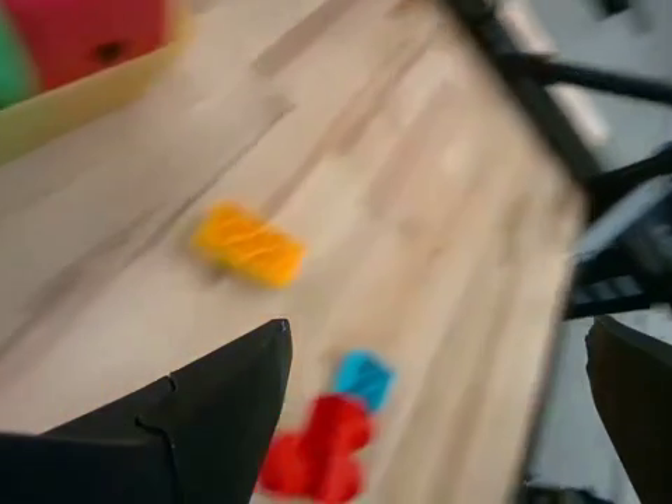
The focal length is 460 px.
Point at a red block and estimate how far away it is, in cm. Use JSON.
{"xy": [81, 35], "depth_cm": 20.1}
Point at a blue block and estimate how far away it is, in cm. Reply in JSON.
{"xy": [366, 377], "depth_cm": 31.3}
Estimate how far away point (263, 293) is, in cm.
30.4
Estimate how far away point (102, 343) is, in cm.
24.0
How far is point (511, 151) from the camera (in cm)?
54.3
